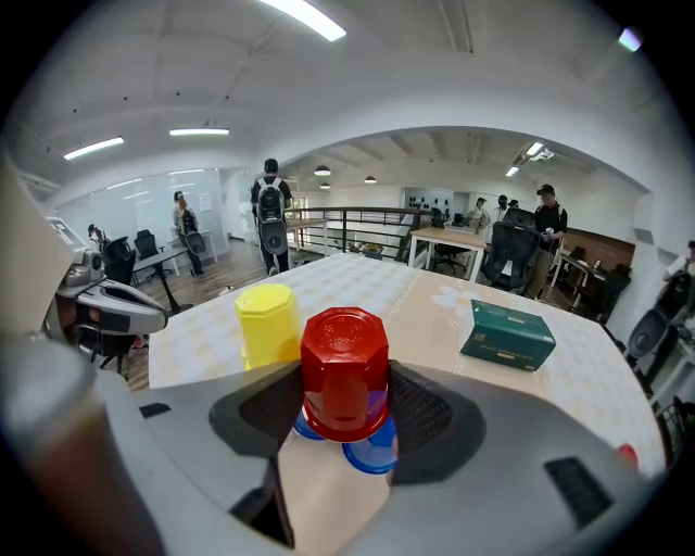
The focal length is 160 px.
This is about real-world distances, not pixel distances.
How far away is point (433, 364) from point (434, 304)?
0.192m

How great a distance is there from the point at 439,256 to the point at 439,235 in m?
1.322

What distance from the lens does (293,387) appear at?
7.9 cm

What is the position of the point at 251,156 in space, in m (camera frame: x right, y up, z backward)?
(-2.538, 3.357, -3.294)

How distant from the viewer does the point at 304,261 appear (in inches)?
110.23

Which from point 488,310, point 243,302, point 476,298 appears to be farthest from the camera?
point 476,298

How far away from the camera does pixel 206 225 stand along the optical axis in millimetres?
3152

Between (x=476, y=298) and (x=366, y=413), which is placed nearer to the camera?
(x=366, y=413)

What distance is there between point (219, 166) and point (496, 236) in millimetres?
5400

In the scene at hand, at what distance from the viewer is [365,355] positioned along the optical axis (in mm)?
75

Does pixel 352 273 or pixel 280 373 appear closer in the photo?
pixel 280 373

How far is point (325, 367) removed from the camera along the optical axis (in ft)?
0.239

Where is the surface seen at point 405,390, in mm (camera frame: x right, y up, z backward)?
(29, -53, -71)

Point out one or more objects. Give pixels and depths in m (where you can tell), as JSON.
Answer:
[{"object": "yellow cup", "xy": [267, 321], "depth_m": 0.108}, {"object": "upside-down red cup", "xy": [345, 374], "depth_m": 0.073}, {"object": "green box", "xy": [506, 332]}]

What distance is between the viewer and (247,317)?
10.5cm

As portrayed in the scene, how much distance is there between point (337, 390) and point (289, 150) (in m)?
4.004

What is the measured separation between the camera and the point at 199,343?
245mm

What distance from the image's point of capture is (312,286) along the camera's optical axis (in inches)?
18.85
